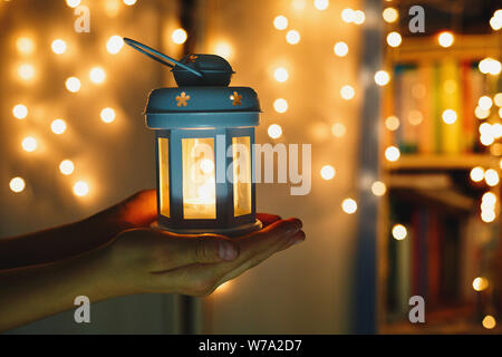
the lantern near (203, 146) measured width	3 inches
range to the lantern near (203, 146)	26 inches
